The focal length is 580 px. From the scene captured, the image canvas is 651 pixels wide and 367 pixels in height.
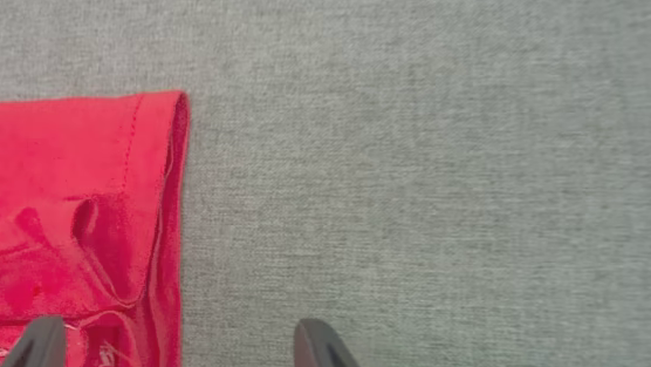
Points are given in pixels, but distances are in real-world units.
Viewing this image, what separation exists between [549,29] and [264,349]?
131 mm

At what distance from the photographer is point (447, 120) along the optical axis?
0.191 m

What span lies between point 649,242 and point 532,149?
38 millimetres

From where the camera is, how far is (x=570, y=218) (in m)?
0.180

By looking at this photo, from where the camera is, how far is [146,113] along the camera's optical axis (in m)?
0.177

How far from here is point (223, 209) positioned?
0.590 feet

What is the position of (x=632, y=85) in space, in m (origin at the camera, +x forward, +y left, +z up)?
(0.195, -0.086, 0.028)

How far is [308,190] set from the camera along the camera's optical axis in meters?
0.182

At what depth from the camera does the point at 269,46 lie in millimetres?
201

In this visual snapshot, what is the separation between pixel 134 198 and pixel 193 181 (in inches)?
0.91

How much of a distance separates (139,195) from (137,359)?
1.94 inches

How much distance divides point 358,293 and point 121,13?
0.131m

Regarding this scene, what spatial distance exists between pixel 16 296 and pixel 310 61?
120 millimetres

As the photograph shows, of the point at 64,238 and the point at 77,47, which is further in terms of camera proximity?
the point at 77,47

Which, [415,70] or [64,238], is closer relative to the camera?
[64,238]

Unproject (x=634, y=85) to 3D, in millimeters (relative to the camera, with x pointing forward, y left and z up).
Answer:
(195, -86, 28)

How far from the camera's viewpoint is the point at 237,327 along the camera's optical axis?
16.8cm

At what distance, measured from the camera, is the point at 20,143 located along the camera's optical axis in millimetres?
174

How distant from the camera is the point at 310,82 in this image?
0.642 ft

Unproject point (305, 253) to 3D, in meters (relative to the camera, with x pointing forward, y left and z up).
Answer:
(0.175, 0.006, -0.021)
